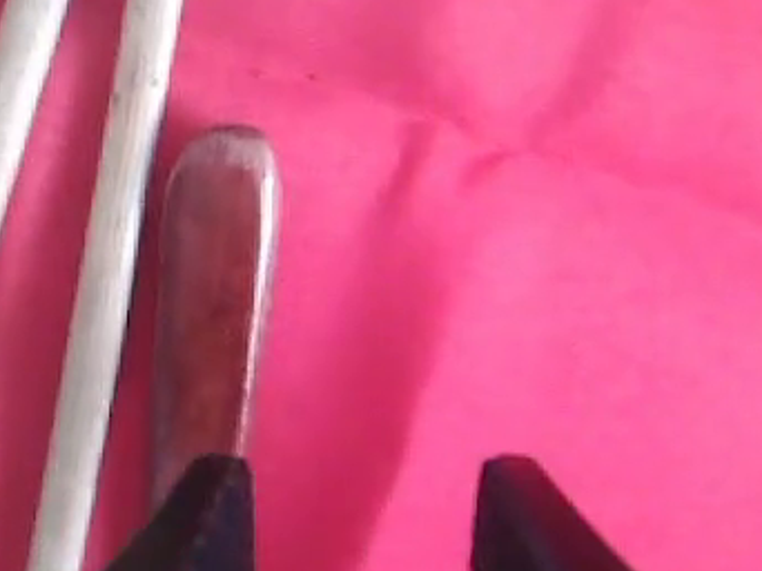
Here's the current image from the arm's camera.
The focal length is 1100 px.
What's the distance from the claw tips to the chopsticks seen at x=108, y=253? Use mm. about 52 mm
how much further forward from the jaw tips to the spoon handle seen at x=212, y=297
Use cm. about 3.1 cm
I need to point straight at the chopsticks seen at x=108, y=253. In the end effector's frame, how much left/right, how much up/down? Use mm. left by 34 mm; up by 20 mm
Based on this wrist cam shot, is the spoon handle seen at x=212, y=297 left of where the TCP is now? yes
